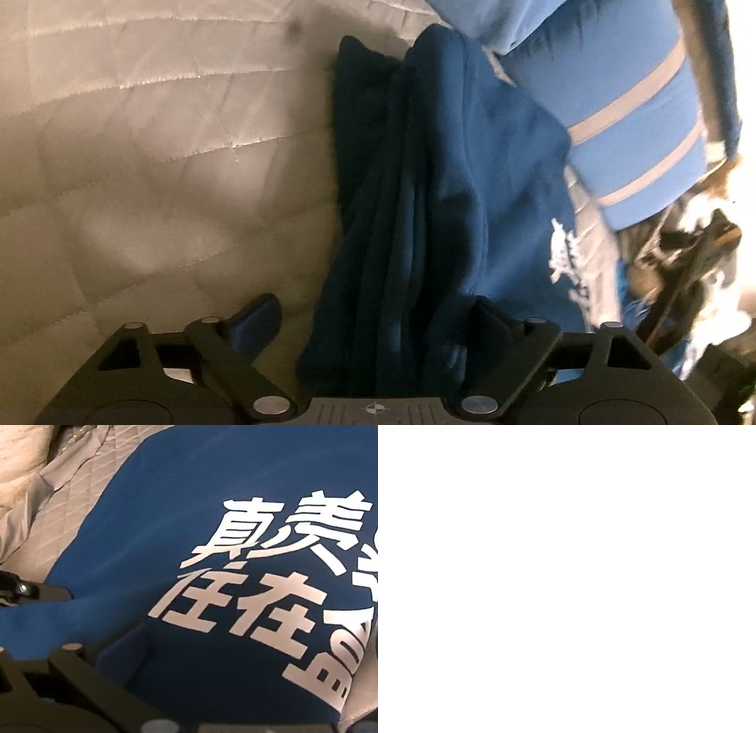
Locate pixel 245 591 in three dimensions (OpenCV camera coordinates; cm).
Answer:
(2.3, 0.5, 14.3)

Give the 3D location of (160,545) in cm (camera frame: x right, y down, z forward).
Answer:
(-1.7, -1.9, 20.7)

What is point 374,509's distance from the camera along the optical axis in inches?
6.73

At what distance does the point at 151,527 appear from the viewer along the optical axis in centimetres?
22.5

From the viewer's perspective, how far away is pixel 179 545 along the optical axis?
199mm

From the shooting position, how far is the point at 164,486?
251 millimetres

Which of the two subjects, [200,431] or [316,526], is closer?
[316,526]

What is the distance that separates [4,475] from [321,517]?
0.577 m

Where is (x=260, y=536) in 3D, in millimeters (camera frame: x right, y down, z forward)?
(34, -20, 169)

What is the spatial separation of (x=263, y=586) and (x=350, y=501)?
7.9cm

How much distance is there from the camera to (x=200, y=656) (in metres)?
0.129

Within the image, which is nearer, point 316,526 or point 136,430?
point 316,526

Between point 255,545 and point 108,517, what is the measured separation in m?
0.133

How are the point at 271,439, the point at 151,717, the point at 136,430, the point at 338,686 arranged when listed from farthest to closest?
the point at 136,430 → the point at 271,439 → the point at 338,686 → the point at 151,717

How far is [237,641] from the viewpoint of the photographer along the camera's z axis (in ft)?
0.418

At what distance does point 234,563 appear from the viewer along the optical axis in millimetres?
160

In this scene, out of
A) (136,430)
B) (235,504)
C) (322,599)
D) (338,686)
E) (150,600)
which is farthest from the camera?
(136,430)

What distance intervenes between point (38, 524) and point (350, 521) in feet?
1.525

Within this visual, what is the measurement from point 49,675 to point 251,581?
90mm

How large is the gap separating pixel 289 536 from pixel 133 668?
96 millimetres

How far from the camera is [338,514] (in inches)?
6.74

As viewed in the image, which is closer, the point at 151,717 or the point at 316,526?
the point at 151,717

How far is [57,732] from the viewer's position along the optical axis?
6.0cm
